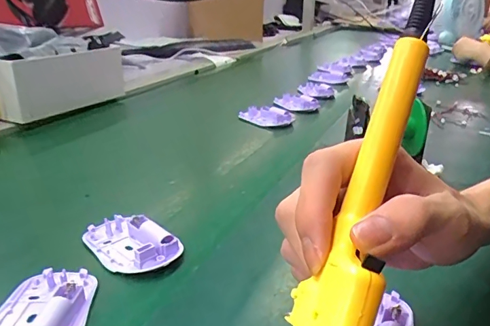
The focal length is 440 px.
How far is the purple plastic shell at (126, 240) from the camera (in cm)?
37.2
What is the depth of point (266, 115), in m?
0.721
